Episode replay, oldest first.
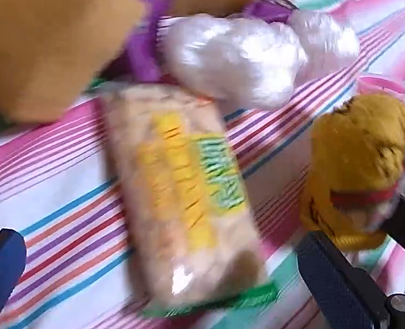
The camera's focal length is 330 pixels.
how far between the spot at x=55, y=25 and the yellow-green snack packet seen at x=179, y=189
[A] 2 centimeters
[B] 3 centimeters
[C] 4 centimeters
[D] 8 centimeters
D
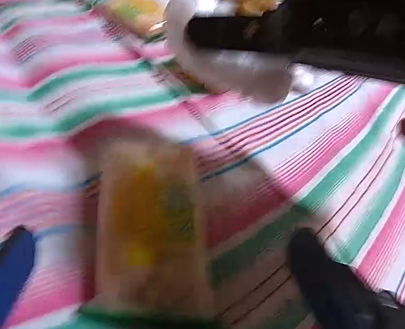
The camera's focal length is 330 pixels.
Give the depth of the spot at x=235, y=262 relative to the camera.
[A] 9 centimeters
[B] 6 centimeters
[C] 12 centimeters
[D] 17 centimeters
D
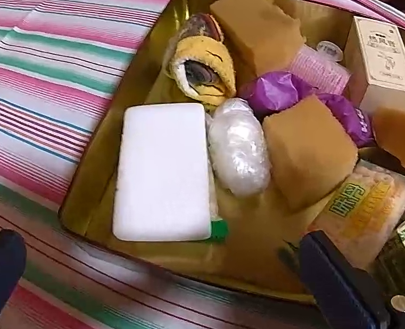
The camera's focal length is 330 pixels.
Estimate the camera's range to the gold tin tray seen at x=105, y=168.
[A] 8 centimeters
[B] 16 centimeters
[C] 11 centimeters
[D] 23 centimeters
D
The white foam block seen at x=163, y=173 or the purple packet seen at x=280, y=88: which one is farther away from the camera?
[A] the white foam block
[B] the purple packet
B
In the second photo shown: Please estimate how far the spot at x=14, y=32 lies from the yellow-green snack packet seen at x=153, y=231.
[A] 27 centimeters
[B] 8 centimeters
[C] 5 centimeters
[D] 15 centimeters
A
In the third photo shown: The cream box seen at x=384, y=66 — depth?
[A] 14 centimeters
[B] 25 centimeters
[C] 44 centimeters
B
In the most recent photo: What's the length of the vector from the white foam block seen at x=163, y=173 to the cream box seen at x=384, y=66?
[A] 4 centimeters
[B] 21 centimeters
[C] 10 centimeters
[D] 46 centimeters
B
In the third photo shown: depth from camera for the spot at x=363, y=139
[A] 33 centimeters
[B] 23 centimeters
B
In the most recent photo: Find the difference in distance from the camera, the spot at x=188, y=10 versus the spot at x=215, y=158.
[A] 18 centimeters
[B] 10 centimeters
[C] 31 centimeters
B
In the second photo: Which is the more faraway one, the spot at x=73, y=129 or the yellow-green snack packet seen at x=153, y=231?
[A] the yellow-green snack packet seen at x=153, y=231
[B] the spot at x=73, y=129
B
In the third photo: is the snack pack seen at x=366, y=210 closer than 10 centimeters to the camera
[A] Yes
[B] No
B
